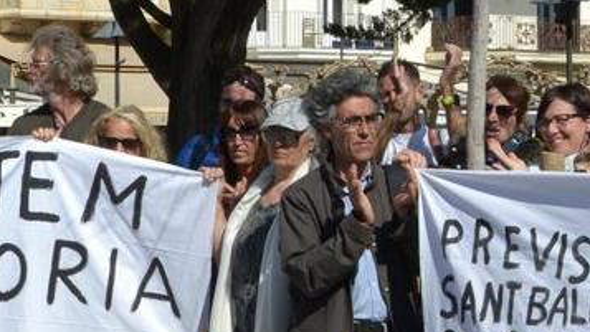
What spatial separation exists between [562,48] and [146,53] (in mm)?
39389

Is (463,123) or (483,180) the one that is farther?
(463,123)

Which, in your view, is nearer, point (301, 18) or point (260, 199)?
point (260, 199)

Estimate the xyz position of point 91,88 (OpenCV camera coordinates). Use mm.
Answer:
(-779, -298, 7737)

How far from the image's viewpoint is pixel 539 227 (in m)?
6.45

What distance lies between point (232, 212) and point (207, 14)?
9915mm

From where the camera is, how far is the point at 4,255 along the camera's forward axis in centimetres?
728

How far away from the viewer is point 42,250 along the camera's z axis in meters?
7.26

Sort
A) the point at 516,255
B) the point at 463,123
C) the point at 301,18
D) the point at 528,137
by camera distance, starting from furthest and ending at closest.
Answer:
1. the point at 301,18
2. the point at 463,123
3. the point at 528,137
4. the point at 516,255

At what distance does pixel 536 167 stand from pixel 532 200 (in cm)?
147

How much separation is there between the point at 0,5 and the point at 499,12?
1500 cm

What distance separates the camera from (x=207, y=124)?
17.2 metres

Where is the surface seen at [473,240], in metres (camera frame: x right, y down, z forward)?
(0.58, 0.24, 6.54)

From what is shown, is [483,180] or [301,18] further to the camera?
[301,18]

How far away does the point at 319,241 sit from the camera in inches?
249

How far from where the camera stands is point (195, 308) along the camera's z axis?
7.23m

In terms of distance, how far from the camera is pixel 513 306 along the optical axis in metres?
6.47

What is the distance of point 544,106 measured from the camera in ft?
25.0

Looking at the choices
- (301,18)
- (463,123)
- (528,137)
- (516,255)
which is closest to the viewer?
(516,255)

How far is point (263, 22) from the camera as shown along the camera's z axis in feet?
173

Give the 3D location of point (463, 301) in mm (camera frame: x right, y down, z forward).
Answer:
(548, 441, 6542)

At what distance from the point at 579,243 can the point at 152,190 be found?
1.66m

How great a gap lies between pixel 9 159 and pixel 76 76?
22.2 inches
